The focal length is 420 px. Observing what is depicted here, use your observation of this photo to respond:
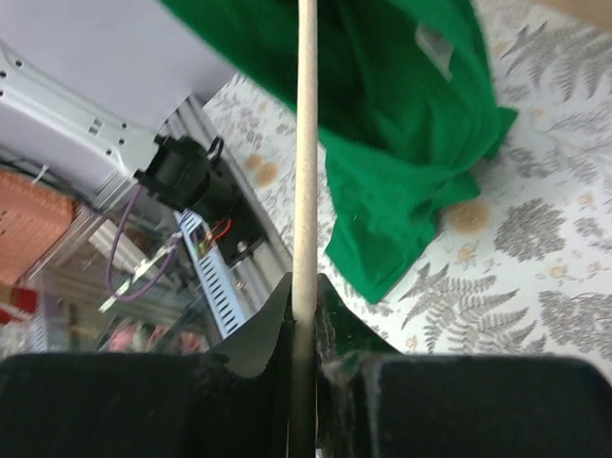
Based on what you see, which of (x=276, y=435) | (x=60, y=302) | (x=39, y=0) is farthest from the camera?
(x=60, y=302)

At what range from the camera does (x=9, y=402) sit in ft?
0.107

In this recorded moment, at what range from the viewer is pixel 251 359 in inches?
2.92

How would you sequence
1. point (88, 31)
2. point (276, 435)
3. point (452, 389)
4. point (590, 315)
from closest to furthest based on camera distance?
point (452, 389) → point (276, 435) → point (590, 315) → point (88, 31)

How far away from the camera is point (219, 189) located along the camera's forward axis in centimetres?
56.7

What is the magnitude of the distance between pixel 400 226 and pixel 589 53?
26.3cm

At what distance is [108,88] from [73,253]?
0.360 metres

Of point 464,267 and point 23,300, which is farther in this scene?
point 23,300

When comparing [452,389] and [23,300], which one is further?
[23,300]

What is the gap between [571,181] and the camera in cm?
38.1

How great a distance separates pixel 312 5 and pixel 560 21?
1.446 ft

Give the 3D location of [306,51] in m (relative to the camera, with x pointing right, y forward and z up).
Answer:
(0.000, 0.136, 0.058)

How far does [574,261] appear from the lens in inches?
13.93

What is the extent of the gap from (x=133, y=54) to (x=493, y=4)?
567 mm

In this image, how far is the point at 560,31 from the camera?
1.463 feet

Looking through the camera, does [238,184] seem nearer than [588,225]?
No

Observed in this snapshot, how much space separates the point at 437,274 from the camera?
0.413 metres

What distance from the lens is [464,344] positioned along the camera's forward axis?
374 millimetres

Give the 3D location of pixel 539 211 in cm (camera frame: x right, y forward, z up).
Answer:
(21.8, 38.5, 1.6)

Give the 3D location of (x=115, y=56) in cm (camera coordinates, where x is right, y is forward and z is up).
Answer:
(-32.3, 70.1, 29.2)

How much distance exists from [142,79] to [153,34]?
0.083 m

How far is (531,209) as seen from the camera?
0.390 meters

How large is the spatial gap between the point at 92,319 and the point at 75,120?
0.538 meters
